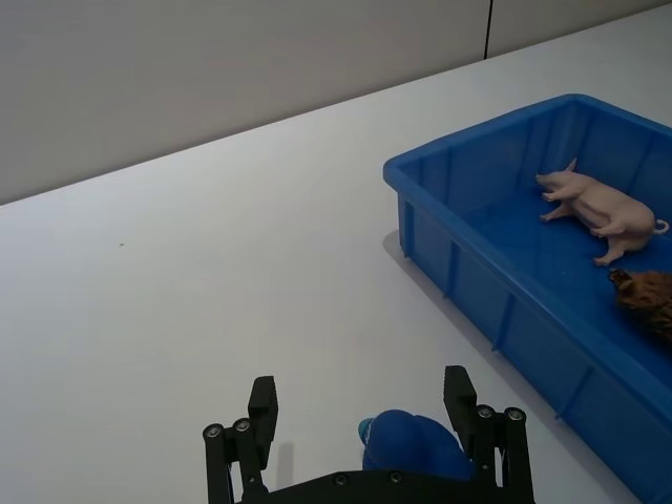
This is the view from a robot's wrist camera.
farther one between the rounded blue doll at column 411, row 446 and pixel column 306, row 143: pixel column 306, row 143
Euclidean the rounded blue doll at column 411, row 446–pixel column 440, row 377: 79 millimeters
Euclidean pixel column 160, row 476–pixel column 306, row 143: 321 millimeters
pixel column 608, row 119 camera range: 287 millimeters
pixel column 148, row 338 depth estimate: 263 millimeters
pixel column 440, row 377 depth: 230 millimeters
